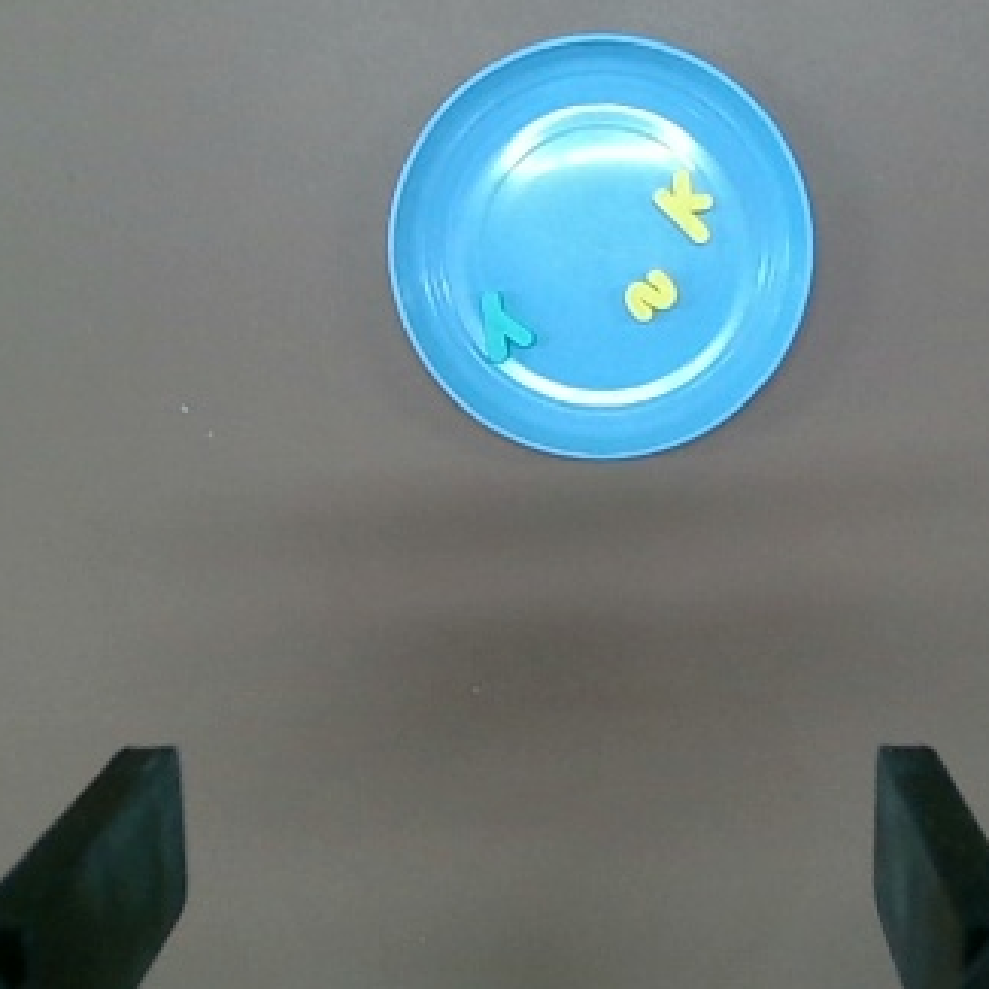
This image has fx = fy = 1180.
need width of the blue plate at column 602, row 226
A) 36.7 cm B) 19.6 cm

B)

How far does the camera sit from the blue plate at column 602, row 226?
A) 30.0 cm B) 56.7 cm

B)

